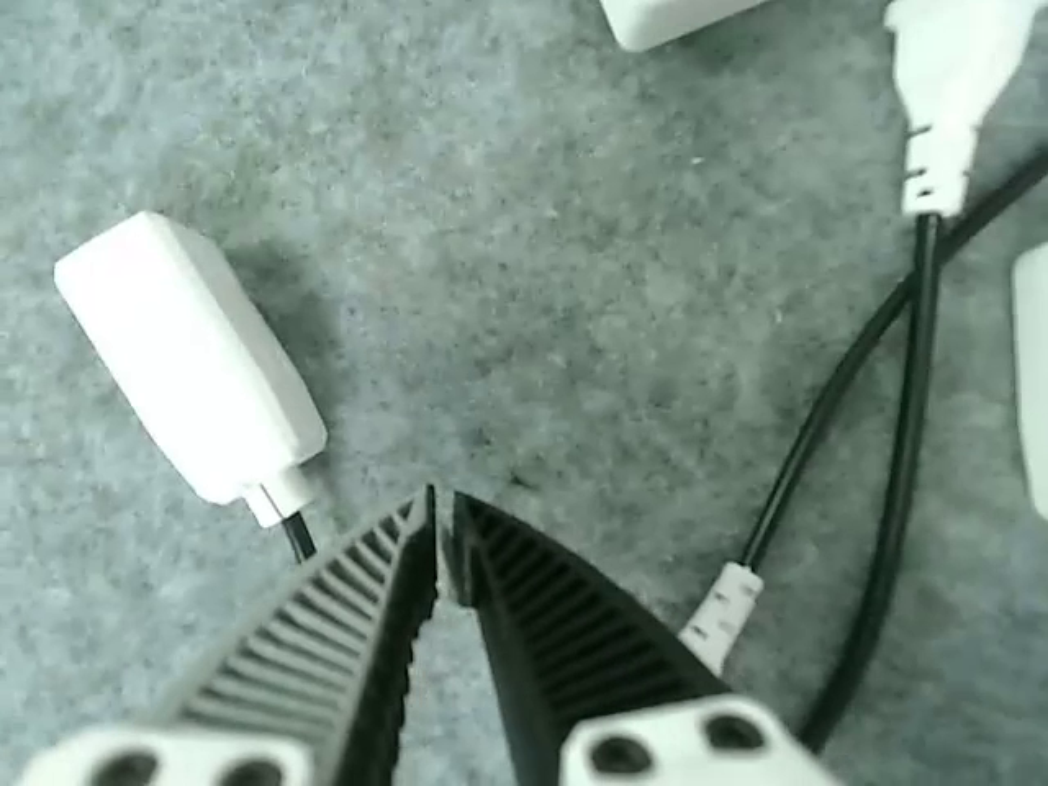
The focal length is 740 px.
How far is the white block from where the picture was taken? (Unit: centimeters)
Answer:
12.4
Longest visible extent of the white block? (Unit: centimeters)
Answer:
5.7
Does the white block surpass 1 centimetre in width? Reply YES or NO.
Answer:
YES
